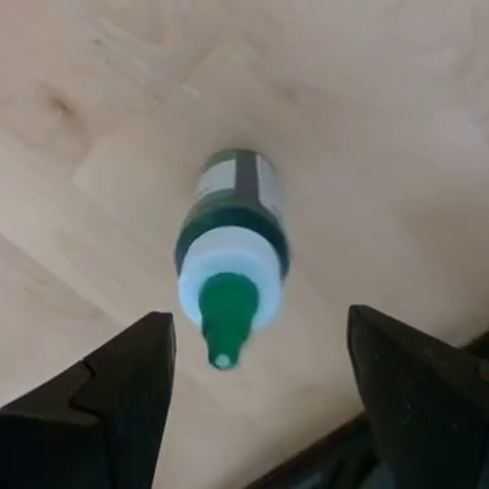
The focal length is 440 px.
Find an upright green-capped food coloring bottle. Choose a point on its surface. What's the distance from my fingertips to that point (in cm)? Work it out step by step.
Where the fingertips would meet: pixel (262, 321), depth ≈ 10.9 cm
Upright green-capped food coloring bottle: pixel (231, 247), depth ≈ 12.9 cm
Forward = object depth - fingertip depth = 12.9 - 10.9 = 2.0 cm
Right of the fingertips ≈ -0.7 cm
Down from the fingertips ≈ -1.8 cm
Total distance = √(forward² + right² + down²) = √(2.0² + (-0.7)² + (-1.8)²) = 2.8 cm
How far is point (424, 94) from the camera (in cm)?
18.3
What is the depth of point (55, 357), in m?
0.257
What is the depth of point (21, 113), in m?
0.194
